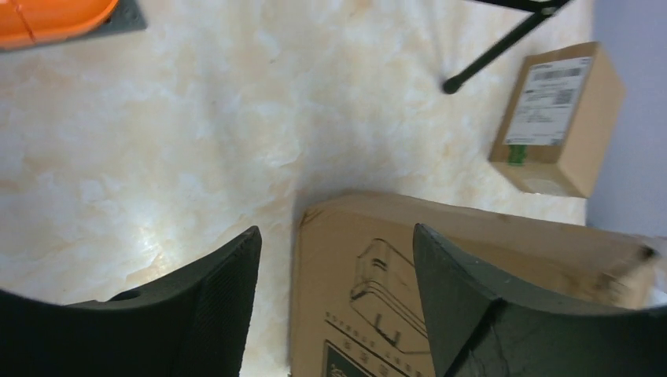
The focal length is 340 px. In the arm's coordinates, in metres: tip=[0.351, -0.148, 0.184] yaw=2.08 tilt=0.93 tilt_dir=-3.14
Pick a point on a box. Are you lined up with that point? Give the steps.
Box: pixel (561, 113)
Spot straight below the gripper: (230, 195)
Error right in the picture ≈ 0.399 m
Error up in the picture ≈ 0.090 m
Picture right, in the arm's axes = (cos(yaw), sin(yaw)) = (cos(2.08), sin(2.08)) = (-0.487, 0.873)
Picture up, in the arm's axes = (-sin(yaw), cos(yaw)) = (-0.873, -0.487)
Move = error right × picture right + error up × picture up = 0.399 × (-0.487, 0.873) + 0.090 × (-0.873, -0.487) = (-0.273, 0.304) m
Goal = tip + move = (0.351, -0.148) + (-0.273, 0.304) = (0.078, 0.156) m
Distance to move = √((-0.273)² + 0.304²) = 0.409 m
Lined up (within 0.02 m)? 0.409 ≥ 0.02, so no
